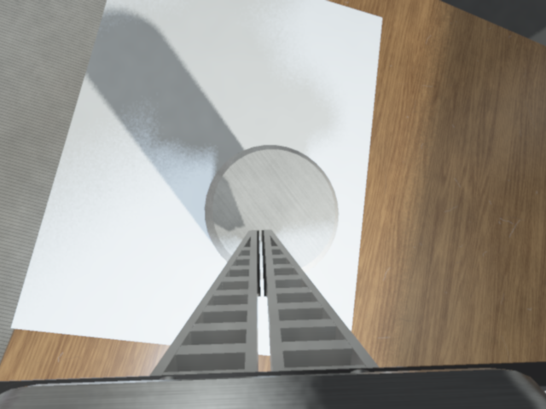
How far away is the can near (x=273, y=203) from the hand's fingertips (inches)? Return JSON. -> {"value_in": 1.0}
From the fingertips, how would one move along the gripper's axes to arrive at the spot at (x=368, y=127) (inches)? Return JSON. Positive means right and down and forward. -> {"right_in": 4.5, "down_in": -1.6, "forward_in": 7.1}
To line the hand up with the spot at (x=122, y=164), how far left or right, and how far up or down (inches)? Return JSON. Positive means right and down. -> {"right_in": -4.7, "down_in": -0.5}
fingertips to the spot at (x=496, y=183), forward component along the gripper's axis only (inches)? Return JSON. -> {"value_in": 6.9}
